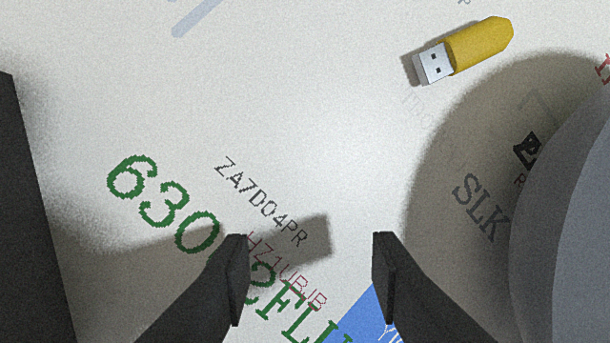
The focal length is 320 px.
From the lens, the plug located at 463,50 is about 5 inches away.
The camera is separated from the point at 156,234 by 4 inches.
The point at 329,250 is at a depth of 5 inches.
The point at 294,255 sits 5 inches from the camera.
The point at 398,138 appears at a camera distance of 5 inches.
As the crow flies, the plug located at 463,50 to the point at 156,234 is 5 inches.
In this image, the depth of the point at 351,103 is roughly 5 inches.
